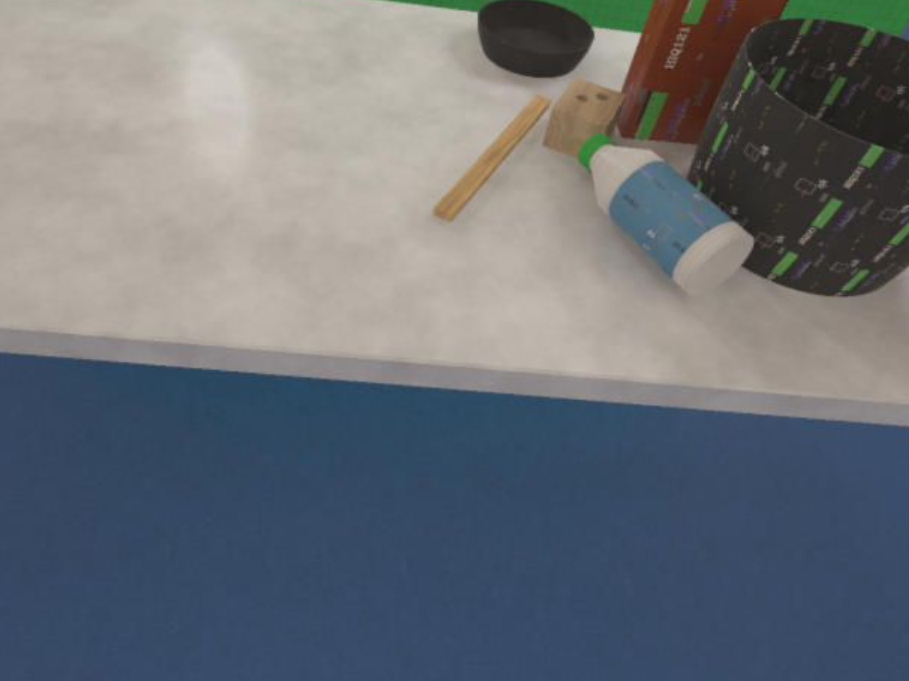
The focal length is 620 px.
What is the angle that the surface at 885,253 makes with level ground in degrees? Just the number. 86
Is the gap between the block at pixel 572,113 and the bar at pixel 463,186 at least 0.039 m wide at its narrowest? no
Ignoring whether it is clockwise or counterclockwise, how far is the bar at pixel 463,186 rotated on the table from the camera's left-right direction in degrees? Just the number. 63
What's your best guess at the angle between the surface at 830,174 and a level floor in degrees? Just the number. 89
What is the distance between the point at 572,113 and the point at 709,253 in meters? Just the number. 0.191
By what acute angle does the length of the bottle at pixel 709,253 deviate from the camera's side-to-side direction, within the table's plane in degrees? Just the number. 60
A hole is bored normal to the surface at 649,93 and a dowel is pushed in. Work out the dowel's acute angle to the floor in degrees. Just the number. 0
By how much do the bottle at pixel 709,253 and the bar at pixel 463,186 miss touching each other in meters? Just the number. 0.062
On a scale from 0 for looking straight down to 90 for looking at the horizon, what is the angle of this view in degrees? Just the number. 39
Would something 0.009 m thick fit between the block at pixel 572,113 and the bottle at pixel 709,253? yes
